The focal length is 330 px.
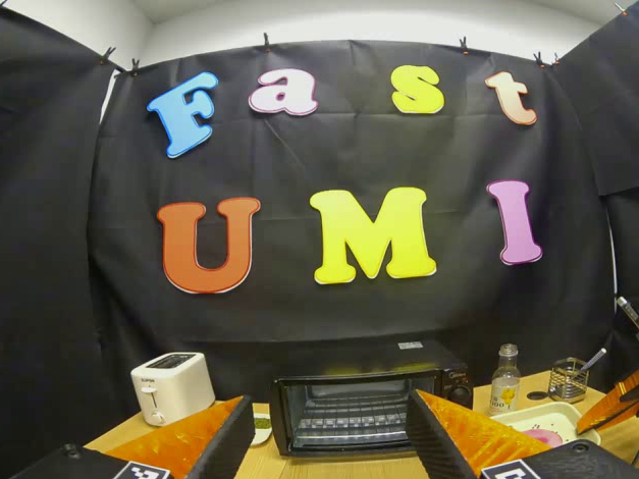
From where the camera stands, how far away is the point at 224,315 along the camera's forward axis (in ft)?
2.724

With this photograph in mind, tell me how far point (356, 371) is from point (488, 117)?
992 mm

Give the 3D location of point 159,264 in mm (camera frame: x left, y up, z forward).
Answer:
(460, -75, 853)

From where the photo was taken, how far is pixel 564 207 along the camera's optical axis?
0.834 meters

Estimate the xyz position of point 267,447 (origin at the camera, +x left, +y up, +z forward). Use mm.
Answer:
(106, -453, 501)

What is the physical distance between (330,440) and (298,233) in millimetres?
592

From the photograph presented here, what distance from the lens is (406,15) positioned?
112.1 centimetres

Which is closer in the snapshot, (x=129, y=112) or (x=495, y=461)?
(x=495, y=461)

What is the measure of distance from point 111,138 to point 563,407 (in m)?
1.462

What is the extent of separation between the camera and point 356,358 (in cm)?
56.8

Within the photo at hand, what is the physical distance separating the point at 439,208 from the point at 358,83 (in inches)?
21.85

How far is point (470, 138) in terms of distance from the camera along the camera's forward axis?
36.30 inches

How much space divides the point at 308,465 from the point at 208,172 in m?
0.890

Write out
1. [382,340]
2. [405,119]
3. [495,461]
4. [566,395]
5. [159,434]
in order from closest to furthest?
[495,461] → [159,434] → [566,395] → [382,340] → [405,119]

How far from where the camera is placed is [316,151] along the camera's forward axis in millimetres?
940

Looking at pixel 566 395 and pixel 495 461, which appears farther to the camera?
pixel 566 395

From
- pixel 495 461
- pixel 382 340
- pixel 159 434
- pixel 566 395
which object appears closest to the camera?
pixel 495 461

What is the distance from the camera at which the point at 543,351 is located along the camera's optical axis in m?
0.765

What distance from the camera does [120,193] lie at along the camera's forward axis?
2.781ft

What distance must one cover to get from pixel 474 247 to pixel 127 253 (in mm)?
986

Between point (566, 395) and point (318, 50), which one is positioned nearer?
point (566, 395)

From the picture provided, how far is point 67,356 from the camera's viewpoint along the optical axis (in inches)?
24.83

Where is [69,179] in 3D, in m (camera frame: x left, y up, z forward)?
(0.720, 0.208, 0.719)
